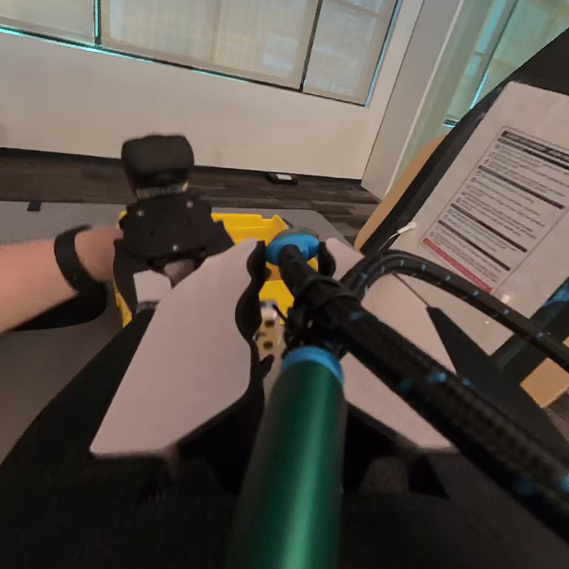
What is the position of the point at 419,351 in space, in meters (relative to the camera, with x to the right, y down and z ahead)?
(0.023, 0.011, 0.064)

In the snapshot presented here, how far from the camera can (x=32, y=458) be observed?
0.214 feet

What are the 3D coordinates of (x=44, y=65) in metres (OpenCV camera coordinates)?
(-1.494, -1.379, 2.321)

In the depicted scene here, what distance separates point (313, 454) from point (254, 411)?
0.069 ft

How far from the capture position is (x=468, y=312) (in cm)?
44.2

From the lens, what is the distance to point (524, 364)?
39.1 centimetres

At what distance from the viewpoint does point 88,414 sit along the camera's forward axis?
0.072 meters

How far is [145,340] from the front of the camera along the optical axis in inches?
3.43

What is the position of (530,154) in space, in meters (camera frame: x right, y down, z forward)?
(0.288, -0.153, 0.420)

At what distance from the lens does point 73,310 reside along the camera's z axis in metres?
0.535

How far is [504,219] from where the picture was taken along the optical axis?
433 millimetres

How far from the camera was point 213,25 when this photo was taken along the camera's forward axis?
8.491 feet

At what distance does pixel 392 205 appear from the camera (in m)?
0.567
